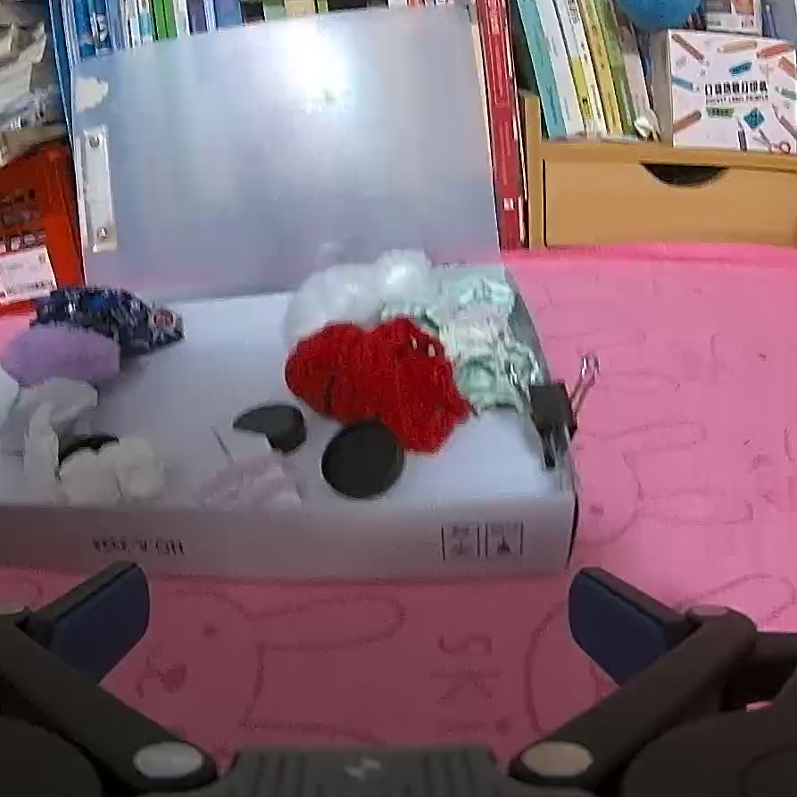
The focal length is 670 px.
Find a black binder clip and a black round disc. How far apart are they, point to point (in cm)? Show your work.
Black binder clip: at (552, 402), depth ≈ 24.7 cm
Black round disc: at (364, 459), depth ≈ 26.3 cm
Gap across the image ≈ 7.5 cm
Depth gap = 26.3 − 24.7 = 1.6 cm
Distance = √(gap across the image² + depth gap²) = √(7.5² + 1.6²) = 7.7 cm
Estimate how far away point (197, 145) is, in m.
0.469
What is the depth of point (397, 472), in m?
0.262
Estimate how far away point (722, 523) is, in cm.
23.1
